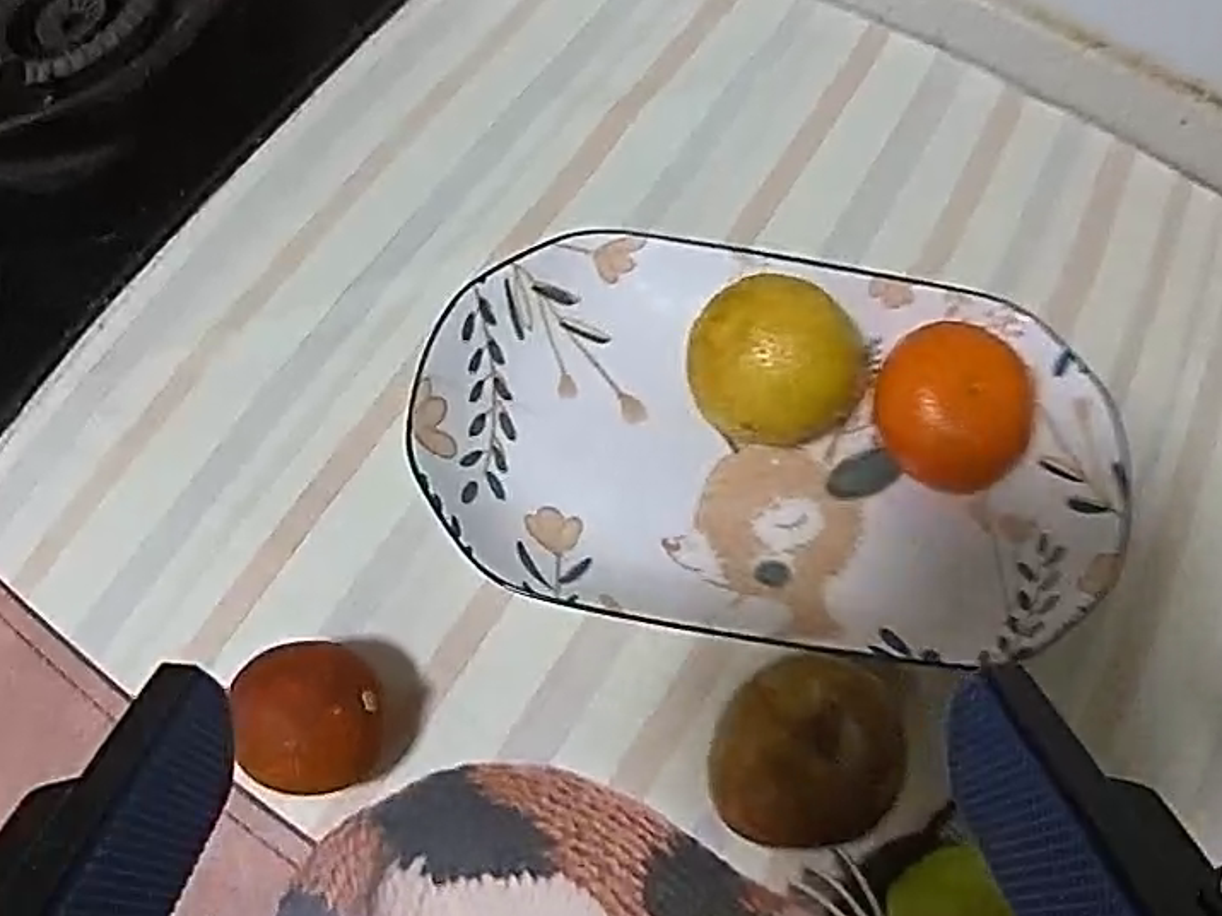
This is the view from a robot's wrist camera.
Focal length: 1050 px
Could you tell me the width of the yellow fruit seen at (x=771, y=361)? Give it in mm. Width-wise, the yellow fruit seen at (x=771, y=361) comes in at 65 millimetres.
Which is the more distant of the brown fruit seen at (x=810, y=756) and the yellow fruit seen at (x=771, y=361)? Between the brown fruit seen at (x=810, y=756) and the yellow fruit seen at (x=771, y=361), the one lying at greater depth is the yellow fruit.
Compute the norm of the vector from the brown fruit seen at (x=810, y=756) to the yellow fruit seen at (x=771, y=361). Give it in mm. Going straight from the brown fruit seen at (x=810, y=756) to the yellow fruit seen at (x=771, y=361) covers 134 millimetres.
